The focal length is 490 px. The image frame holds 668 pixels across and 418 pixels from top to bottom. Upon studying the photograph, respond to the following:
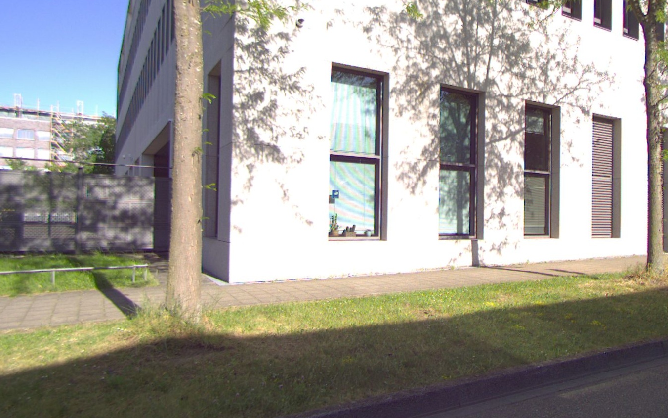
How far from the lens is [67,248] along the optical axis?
40.9 ft

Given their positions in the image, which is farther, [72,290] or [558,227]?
[558,227]

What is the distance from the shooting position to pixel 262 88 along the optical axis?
33.1 ft

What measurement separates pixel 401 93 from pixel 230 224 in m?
5.00

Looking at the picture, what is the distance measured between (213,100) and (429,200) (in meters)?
5.81

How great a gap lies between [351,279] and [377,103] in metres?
4.48

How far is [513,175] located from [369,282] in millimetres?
6486

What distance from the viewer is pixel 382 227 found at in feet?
37.6

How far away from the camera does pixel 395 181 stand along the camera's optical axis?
37.6 ft

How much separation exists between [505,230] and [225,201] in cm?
753

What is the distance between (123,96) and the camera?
146 ft

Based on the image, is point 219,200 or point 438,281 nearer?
point 438,281

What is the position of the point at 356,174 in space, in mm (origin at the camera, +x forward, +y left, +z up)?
(46825, -2284, 3170)

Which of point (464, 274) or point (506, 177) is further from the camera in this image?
point (506, 177)

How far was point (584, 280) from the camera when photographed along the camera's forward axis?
863cm

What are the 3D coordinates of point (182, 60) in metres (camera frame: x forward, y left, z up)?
(5.05, 1.50, 1.43)

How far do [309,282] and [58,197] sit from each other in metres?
8.94

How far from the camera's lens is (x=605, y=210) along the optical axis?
50.2 feet

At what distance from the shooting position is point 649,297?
7213 millimetres

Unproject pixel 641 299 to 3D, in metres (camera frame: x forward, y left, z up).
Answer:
(7.02, -4.71, -1.34)

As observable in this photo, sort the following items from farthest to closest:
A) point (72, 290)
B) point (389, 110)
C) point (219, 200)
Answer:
point (389, 110), point (219, 200), point (72, 290)

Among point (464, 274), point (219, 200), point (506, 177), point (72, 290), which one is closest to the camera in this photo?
point (72, 290)

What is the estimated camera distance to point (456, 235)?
12.3 metres
